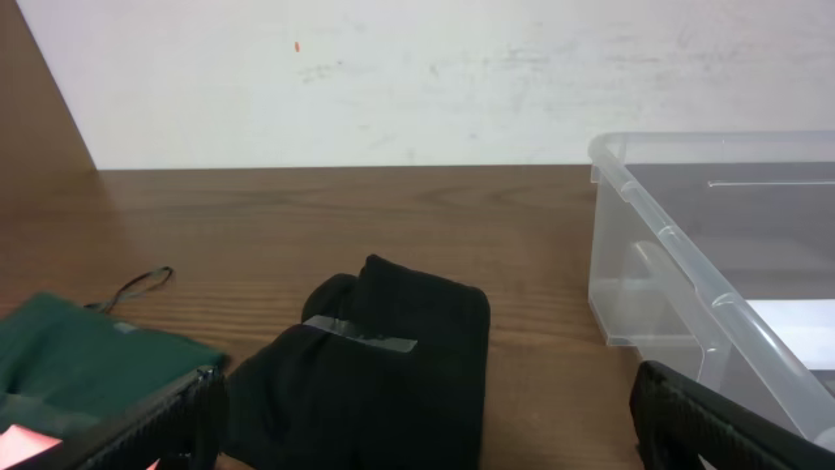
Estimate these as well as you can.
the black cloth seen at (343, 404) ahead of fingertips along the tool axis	92 mm
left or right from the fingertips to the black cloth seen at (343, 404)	left
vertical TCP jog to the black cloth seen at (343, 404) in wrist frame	108 mm down
